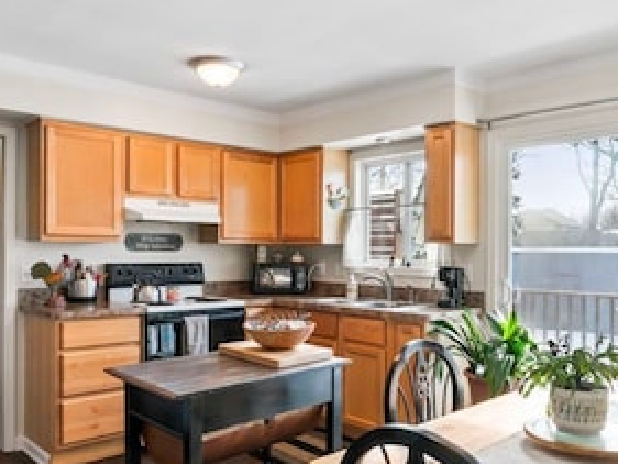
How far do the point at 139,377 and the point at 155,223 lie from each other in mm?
2317

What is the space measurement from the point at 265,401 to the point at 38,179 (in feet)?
7.41

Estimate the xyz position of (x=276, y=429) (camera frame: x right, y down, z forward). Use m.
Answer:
(-0.16, 0.98, 2.96)

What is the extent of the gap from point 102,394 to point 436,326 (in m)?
2.11

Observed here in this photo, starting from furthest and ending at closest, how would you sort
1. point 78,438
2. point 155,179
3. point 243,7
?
point 155,179, point 78,438, point 243,7

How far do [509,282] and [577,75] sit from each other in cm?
136

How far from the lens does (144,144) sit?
4.37m

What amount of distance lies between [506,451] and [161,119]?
351 cm

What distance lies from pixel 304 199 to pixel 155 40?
1.98m

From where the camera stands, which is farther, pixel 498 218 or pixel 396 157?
pixel 396 157

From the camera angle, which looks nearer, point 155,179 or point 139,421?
point 139,421

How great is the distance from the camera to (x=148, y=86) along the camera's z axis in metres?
4.29

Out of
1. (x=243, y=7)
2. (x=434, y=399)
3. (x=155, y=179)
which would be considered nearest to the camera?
(x=434, y=399)

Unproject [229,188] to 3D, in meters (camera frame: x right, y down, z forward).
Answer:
(-0.64, -0.35, 4.88)

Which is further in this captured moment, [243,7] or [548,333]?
[548,333]

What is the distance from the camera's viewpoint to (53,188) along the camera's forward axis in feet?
12.8

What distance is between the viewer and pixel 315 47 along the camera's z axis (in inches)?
138

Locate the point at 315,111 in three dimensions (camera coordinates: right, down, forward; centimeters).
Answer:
(6, -96, 487)

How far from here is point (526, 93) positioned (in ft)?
12.8

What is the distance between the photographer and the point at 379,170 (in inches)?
196

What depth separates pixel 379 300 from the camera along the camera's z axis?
4.75m

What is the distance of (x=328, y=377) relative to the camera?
2.89 meters

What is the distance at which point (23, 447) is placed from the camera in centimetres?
397
